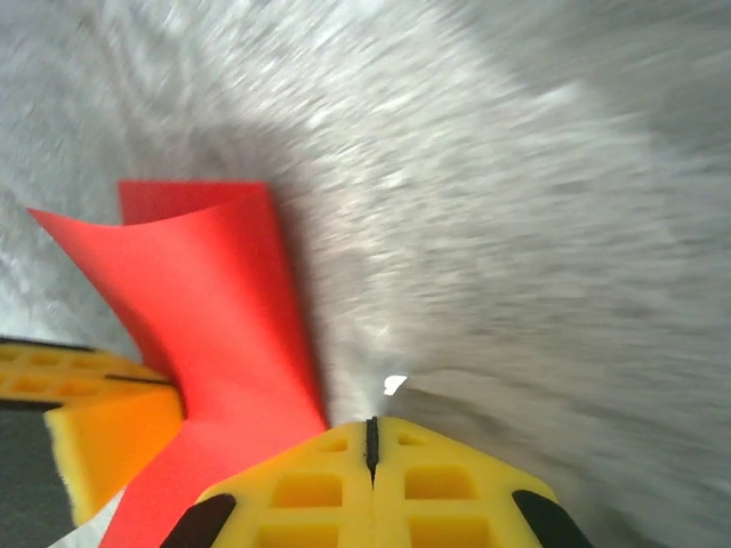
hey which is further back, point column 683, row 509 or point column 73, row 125 point column 73, row 125
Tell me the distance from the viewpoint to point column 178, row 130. 12.1 cm
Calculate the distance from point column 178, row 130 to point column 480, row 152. 8.8 cm
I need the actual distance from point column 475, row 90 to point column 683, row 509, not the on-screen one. 6.9 cm
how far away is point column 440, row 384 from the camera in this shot 8.5 cm
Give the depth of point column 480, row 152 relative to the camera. 7.1 cm
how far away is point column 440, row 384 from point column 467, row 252 2.6 cm
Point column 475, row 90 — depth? 7.0 cm
